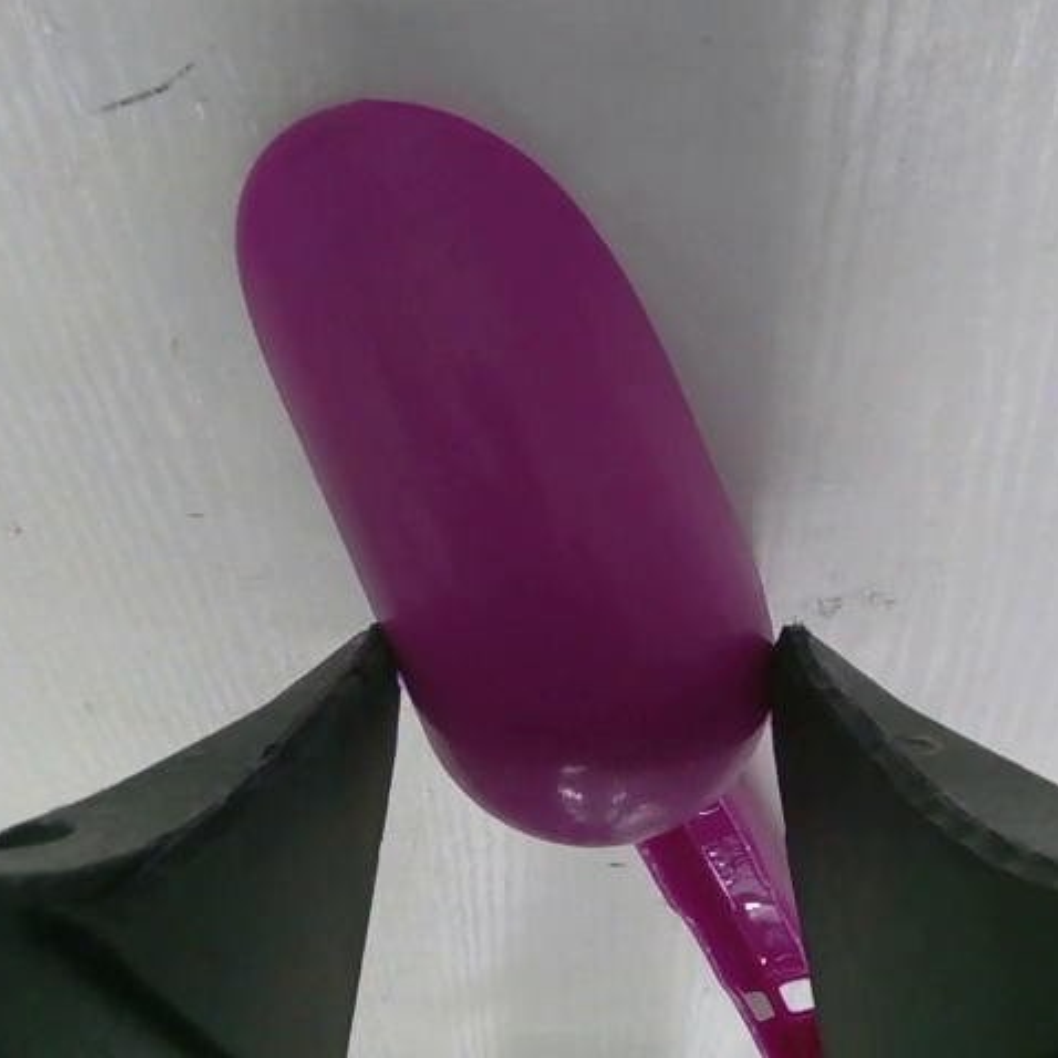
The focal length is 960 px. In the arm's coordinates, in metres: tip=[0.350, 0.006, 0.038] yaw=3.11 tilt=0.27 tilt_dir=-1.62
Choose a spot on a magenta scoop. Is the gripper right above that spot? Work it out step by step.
Magenta scoop: pixel (496, 439)
Spot straight below the gripper: (586, 649)
Offset right in the image ~ -0.011 m
Offset up in the image ~ 0.040 m
Image right, in the arm's axes = (cos(yaw), sin(yaw)) = (cos(3.11), sin(3.11)) = (-1.000, 0.032)
Image up, in the arm's axes = (-sin(yaw), cos(yaw)) = (-0.032, -1.000)
Move = offset right * image right + offset up * image up = -0.011 * (-1.000, 0.032) + 0.040 * (-0.032, -1.000) = (0.010, -0.040) m
Target = tip + move = (0.350, 0.006) + (0.010, -0.040) = (0.360, -0.034) m
Distance to move = sqrt(0.010**2 + (-0.040)**2) = 0.041 m
Lined up (within 0.02 m)? 0.041 >= 0.02, so no
